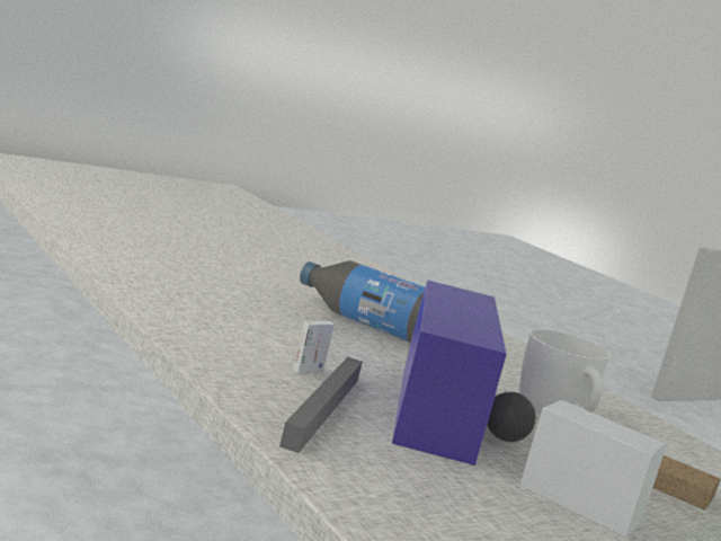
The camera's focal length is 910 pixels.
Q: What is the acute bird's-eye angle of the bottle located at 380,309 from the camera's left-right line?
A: 30 degrees
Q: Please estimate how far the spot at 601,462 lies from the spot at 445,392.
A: 0.132 meters
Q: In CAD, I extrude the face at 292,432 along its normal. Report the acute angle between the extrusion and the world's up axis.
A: 89 degrees
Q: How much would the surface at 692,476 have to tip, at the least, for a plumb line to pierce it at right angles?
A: 1 degree
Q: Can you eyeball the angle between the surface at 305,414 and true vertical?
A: 89 degrees
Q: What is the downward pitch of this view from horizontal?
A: 12 degrees
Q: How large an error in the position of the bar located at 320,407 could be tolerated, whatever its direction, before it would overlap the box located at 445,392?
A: 0.042 meters
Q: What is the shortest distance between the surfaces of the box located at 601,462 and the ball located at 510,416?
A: 0.044 meters
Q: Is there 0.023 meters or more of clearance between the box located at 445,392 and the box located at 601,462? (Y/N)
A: Y
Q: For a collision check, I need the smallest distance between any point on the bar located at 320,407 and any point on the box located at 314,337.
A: 0.019 meters
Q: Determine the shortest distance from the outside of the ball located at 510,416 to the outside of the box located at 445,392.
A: 0.006 meters
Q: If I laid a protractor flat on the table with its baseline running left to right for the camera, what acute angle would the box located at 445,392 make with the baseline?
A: 84 degrees
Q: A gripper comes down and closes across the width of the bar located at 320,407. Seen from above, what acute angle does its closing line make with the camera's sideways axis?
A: 11 degrees
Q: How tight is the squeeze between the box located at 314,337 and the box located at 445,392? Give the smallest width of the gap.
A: 0.077 meters
